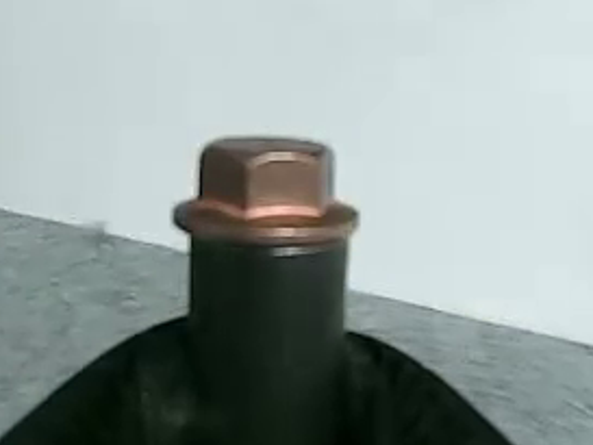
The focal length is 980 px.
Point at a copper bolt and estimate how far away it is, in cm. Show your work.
Location: (263, 187)
Edges: (266, 137), (266, 242)
Size in the image = 242 - 137 = 105 px
Physical size ~ 1.1 cm
Distance from the camera = focal length * physical size / size in the image = 980 * 1.1 / 105 = 10.3 cm
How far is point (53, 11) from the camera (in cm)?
50.0
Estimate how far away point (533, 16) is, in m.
0.438
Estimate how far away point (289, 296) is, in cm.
10.3
